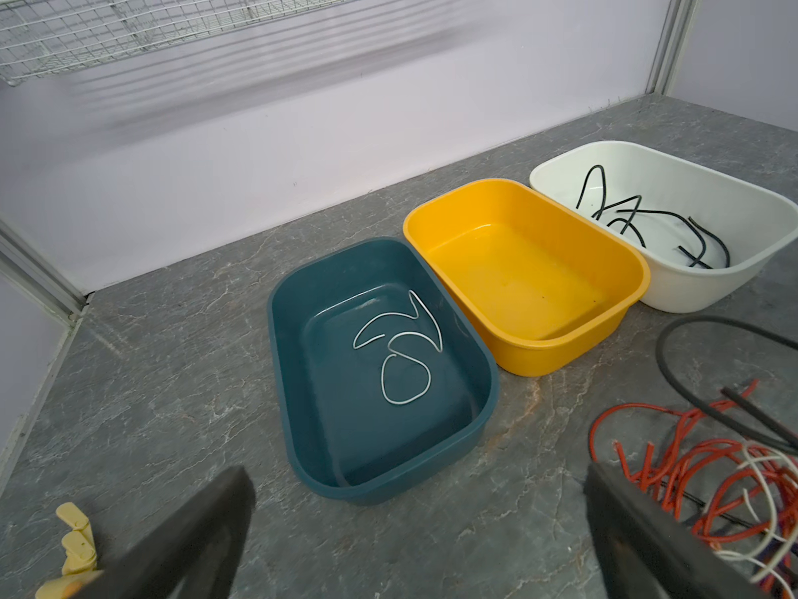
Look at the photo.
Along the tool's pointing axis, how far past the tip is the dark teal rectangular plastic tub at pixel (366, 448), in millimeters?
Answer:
It's 145 mm.
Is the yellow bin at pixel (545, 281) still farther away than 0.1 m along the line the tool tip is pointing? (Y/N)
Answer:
Y
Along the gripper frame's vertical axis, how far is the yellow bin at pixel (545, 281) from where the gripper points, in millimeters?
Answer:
In the tool frame, the vertical correction needed to align with the yellow bin at pixel (545, 281) is 74 mm down.
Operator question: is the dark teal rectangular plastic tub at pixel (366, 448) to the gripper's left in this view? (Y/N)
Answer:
Y
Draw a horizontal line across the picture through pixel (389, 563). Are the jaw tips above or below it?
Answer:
The jaw tips appear above pixel (389, 563) in the picture.
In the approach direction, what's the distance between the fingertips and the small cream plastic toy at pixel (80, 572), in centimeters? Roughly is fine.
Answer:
Estimated 8 cm.
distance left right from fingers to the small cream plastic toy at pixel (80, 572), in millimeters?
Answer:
It's 246 mm left.
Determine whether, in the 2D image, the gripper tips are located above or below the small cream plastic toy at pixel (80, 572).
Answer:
In the 2D image, the gripper tips are above the small cream plastic toy at pixel (80, 572).
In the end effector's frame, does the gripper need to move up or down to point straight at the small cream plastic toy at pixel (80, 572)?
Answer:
In gripper coordinates, the vertical direction toward the small cream plastic toy at pixel (80, 572) is down.
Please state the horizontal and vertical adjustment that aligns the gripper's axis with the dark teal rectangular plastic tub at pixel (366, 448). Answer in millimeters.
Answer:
To center the dark teal rectangular plastic tub at pixel (366, 448) on the tool axis, the gripper moves 36 mm left and 155 mm down.
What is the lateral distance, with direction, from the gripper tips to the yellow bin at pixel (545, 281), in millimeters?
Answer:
161 mm right to line up with the yellow bin at pixel (545, 281).
